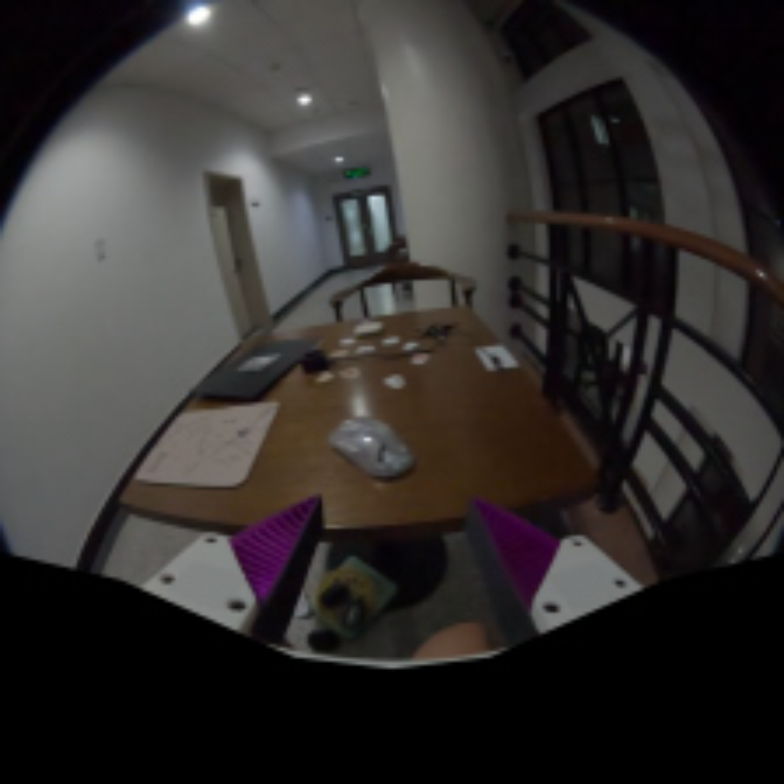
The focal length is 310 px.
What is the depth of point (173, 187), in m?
1.56
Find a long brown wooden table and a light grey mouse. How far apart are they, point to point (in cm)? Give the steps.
Long brown wooden table: at (474, 439), depth ≈ 38.8 cm
Light grey mouse: at (376, 449), depth ≈ 35.9 cm
Gap in the image plane ≈ 12.6 cm
Depth gap = 38.8 − 35.9 = 2.9 cm
Distance = √(gap in the image plane² + depth gap²) = √(12.6² + 2.9²) = 12.9 cm
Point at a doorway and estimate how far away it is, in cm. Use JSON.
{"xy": [365, 222], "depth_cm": 620.8}
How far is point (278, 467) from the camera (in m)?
0.39
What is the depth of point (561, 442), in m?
0.35
